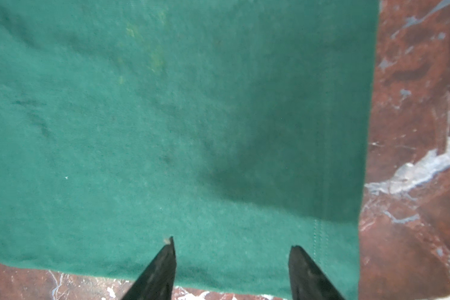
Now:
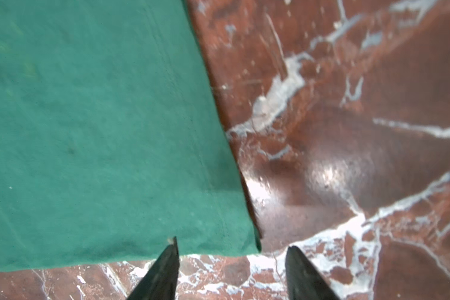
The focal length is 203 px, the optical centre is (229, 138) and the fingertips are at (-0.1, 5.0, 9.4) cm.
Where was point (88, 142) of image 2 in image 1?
[194, 156]
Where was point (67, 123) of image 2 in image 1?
[177, 130]
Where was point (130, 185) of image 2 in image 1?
[225, 211]
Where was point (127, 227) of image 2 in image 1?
[200, 251]
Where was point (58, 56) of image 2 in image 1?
[198, 61]
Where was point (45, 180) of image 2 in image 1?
[118, 180]
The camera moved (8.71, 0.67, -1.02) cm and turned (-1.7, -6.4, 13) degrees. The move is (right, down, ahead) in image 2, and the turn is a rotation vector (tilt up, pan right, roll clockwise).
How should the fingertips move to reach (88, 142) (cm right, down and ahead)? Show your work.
In image 1: (194, 156)
Lens distortion: small
With the camera's turn undone = (194, 156) rotated by (1.7, 6.4, -13) degrees = (221, 155)
Parallax in x = 221 - 88 = 133 px
Pixels from centre = 221 - 229 = -8 px
Depth = (focal length * move right - pixels from centre * move ahead) / parallax = (203 * 8.71 - (-8) * (-1.02)) / 133 = (1768.13 - 8.16) / 133 = 1759.97 / 133 = 13.2 cm
Right of the camera = (x - centre x) * depth / focal length = (88 - 229) * 13.2 / 203 = -9.2 cm
Down from the camera = (y - centre y) * depth / focal length = (142 - 138) * 13.2 / 203 = 0.3 cm
Offset = (right, down, depth) - fingertips = (-9.2, 0.3, 13.2) - (-0.1, 5.0, 9.4) = (-9.1, -4.7, 3.8) cm
Between the fingers? no
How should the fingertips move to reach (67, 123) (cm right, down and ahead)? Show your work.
In image 1: (177, 130)
Lens distortion: small
With the camera's turn undone = (177, 130) rotated by (1.7, 6.4, -13) degrees = (199, 133)
Parallax in x = 199 - 67 = 132 px
Pixels from centre = 199 - 229 = -30 px
Depth = (focal length * move right - pixels from centre * move ahead) / parallax = (203 * 8.71 - (-30) * (-1.02)) / 132 = (1768.13 - 30.6) / 132 = 1737.53 / 132 = 13.2 cm
Right of the camera = (x - centre x) * depth / focal length = (67 - 229) * 13.2 / 203 = -10.5 cm
Down from the camera = (y - centre y) * depth / focal length = (123 - 138) * 13.2 / 203 = -1.0 cm
Offset = (right, down, depth) - fingertips = (-10.5, -1.0, 13.2) - (-0.1, 5.0, 9.4) = (-10.4, -6.0, 3.8) cm
Between the fingers? no
